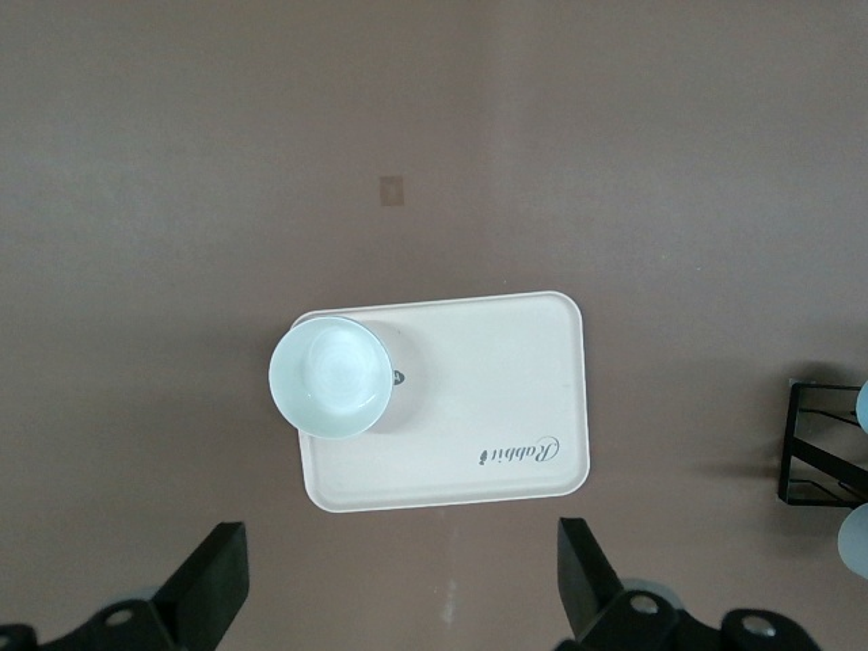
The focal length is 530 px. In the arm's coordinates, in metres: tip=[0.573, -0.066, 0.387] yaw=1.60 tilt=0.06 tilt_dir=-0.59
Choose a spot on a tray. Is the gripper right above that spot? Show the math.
Tray: pixel (483, 423)
Where the gripper would land: (441, 340)
Gap right in the image ≈ 0.043 m
Gap up in the image ≈ -0.090 m
Image right, in the arm's axes = (cos(yaw), sin(yaw)) = (cos(1.60), sin(1.60)) = (-0.029, 1.000)
Image up, in the arm's axes = (-sin(yaw), cos(yaw)) = (-1.000, -0.029)
Move = gap right × image right + gap up × image up = 0.043 × (-0.029, 1.000) + (-0.090) × (-1.000, -0.029) = (0.089, 0.046) m
Goal = tip + move = (0.573, -0.066) + (0.089, 0.046) = (0.662, -0.020) m
Distance to move = √(0.089² + 0.046²) = 0.100 m
Lined up (within 0.02 m)? 0.100 ≥ 0.02, so no
